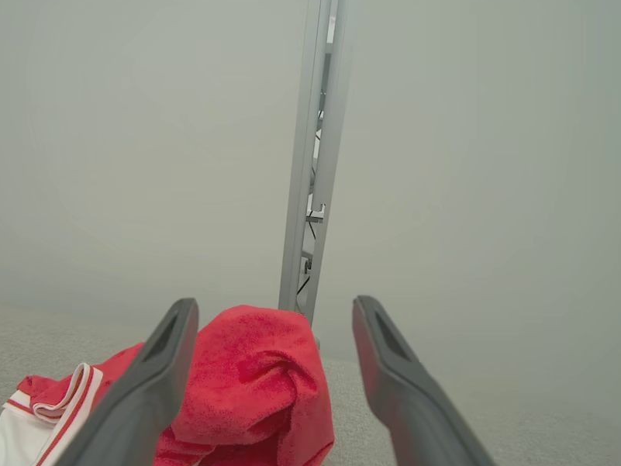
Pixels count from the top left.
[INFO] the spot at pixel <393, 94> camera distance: 63 centimeters.
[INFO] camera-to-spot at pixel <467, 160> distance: 65 centimeters.
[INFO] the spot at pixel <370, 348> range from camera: 9 centimeters.
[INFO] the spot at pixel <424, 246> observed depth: 69 centimeters.
